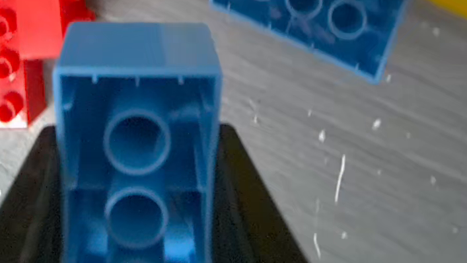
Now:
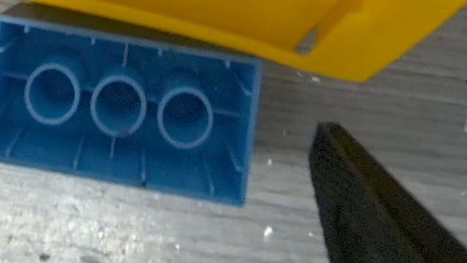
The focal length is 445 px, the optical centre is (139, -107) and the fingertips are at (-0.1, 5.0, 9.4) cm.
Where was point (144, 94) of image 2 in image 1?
out of view
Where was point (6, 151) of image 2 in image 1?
[227, 8]
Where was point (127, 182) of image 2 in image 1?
[301, 46]
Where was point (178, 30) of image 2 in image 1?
out of view
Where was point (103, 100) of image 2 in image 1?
out of view
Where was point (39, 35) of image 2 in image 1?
out of view
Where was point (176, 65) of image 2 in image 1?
out of view
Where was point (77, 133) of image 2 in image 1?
[271, 11]
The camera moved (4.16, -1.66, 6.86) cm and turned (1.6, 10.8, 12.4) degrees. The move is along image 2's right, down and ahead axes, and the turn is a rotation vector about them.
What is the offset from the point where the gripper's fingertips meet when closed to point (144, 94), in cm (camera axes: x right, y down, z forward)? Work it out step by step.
Same point in image 1: out of view, so can't triangulate
Estimated depth ≈ 10.6 cm
Right of the camera ≈ 0.1 cm
Down from the camera ≈ 4.5 cm
Offset = (right, down, depth) − fingertips = (0.1, 4.5, 10.6) − (-0.1, 5.0, 9.4) = (0.2, -0.5, 1.2) cm
Would closing now pinch that exact spot? maybe
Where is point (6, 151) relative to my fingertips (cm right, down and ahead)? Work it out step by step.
Same point in image 1: (227, 8)
Lens distortion: small
Without the rotation = (227, 8) rotated by (-1.6, -10.8, -12.4) degrees = (166, 6)
Parallax in x = 166 − 6 = 160 px
Pixels from centre = 166 − 139 = 27 px
Depth = (focal length × move right − pixels from centre × move ahead) ÷ parallax = (445 × 4.16 − 27 × 6.86) ÷ 160 = (1851.2 − 185.22) ÷ 160 = 1665.98 ÷ 160 = 10.4 cm
Right of the camera ≈ -3.1 cm
Down from the camera ≈ 5.6 cm
Offset = (right, down, depth) − fingertips = (-3.1, 5.6, 10.4) − (-0.1, 5.0, 9.4) = (-3.0, 0.6, 1.0) cm
Would closing now pinch that exact spot? maybe
